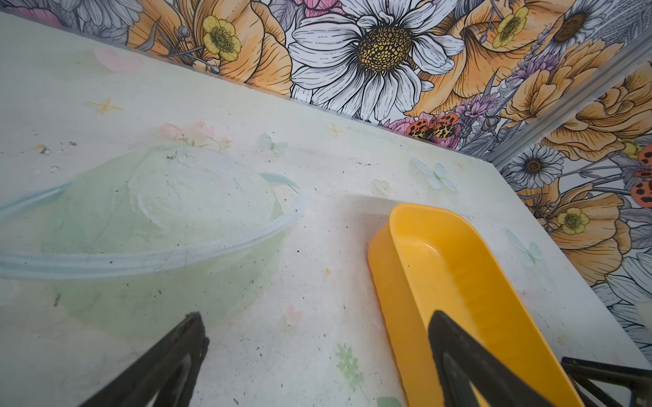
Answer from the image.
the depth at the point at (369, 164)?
16.6 in.

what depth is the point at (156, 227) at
8.3 in.

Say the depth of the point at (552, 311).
15.5 in.

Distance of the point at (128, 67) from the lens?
12.3 in.

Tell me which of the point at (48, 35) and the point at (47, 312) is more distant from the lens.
The point at (48, 35).

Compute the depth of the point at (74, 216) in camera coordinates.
7.5 in.

